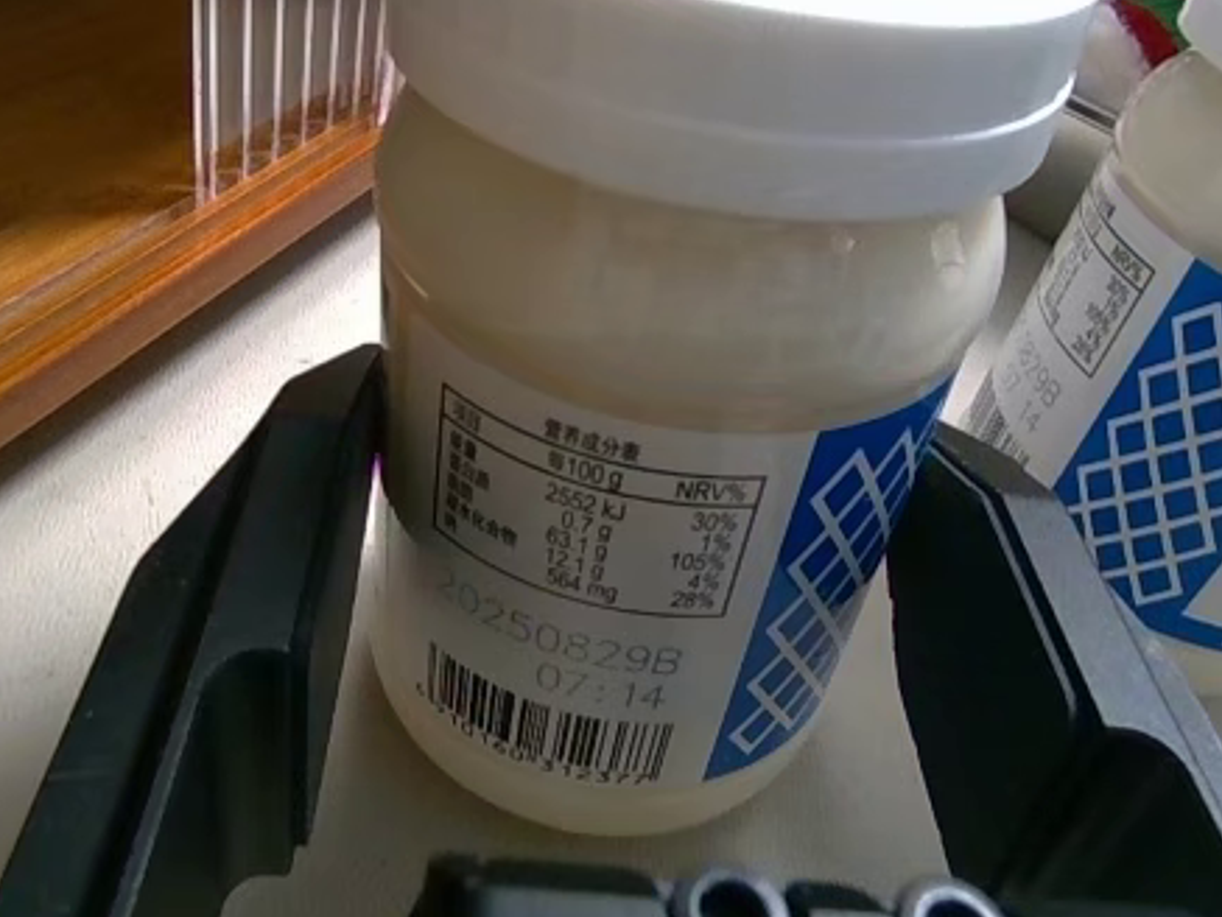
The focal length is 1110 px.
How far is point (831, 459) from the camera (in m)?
0.08
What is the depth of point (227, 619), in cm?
7.2
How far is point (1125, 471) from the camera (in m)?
0.14
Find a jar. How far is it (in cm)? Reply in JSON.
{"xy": [734, 79], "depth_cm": 6.6}
